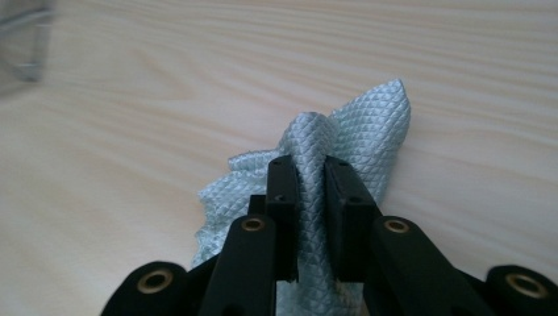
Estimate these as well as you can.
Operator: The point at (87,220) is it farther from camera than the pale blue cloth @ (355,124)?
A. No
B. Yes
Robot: B
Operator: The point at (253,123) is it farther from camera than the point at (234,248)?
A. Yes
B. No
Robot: A
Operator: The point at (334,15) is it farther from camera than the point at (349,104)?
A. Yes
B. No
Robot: A
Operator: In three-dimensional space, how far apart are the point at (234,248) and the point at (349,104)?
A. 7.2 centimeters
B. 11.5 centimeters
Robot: A
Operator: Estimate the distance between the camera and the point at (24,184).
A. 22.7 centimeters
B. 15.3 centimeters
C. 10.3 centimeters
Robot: B
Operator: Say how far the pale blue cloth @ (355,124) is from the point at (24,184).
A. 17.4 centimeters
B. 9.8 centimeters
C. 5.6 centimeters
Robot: A
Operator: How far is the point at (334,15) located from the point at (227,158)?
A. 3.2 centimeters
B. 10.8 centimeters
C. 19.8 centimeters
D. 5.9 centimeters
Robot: B
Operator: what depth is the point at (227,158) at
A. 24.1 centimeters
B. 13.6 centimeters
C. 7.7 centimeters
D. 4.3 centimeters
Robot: B
